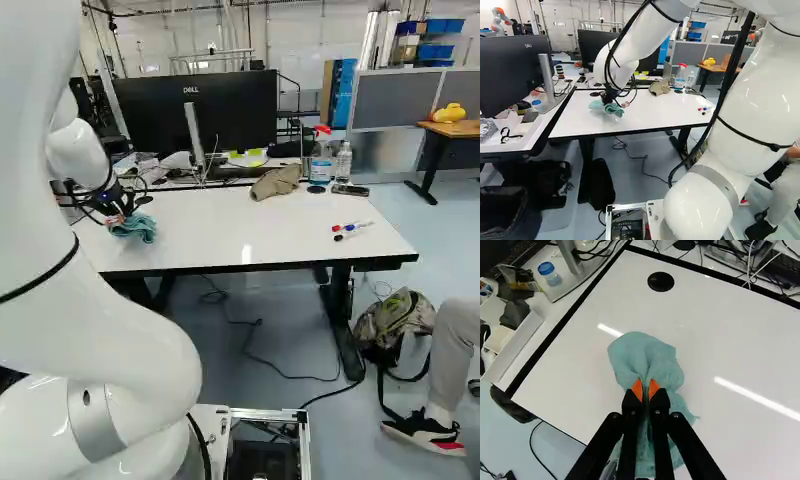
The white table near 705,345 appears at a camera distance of 32.1 centimetres.
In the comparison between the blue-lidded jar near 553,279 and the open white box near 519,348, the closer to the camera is the open white box.
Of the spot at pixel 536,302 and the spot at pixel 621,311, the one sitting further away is the spot at pixel 536,302.
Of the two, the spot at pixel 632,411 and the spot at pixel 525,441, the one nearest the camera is the spot at pixel 632,411.
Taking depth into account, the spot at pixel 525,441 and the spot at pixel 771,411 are 150.6 centimetres apart.
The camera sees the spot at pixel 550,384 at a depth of 29.0 centimetres.
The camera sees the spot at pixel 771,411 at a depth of 26.6 centimetres.
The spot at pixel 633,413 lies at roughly 12.2 centimetres from the camera.
